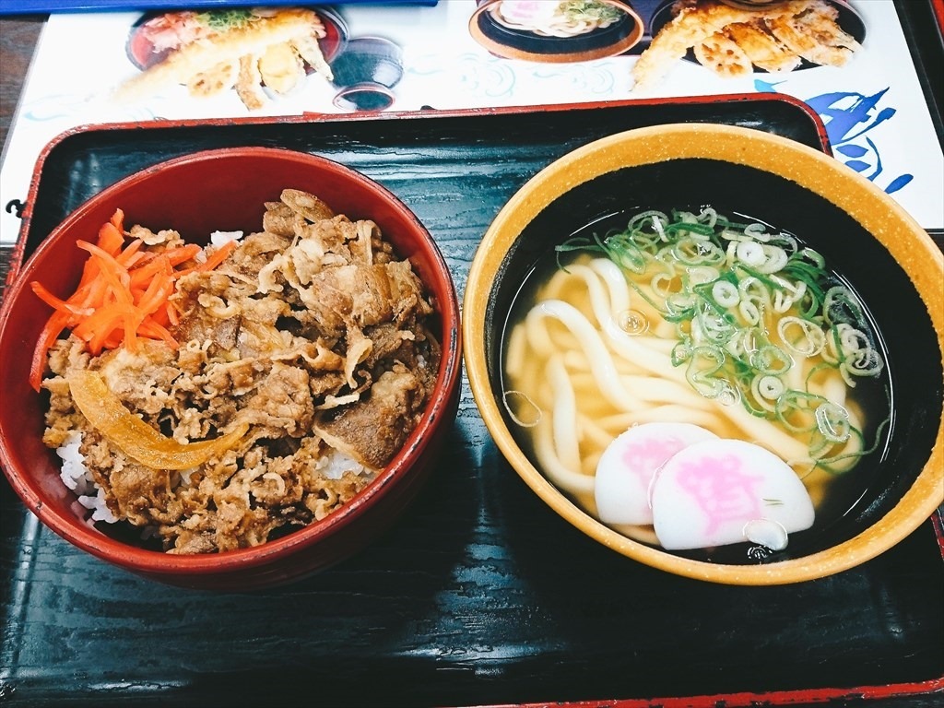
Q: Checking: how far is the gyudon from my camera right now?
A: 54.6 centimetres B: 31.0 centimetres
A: B: 31.0 centimetres
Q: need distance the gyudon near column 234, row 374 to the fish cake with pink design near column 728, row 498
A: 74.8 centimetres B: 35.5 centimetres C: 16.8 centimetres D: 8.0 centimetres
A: C: 16.8 centimetres
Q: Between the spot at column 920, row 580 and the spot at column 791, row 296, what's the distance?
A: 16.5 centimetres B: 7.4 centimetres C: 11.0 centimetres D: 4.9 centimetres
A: C: 11.0 centimetres
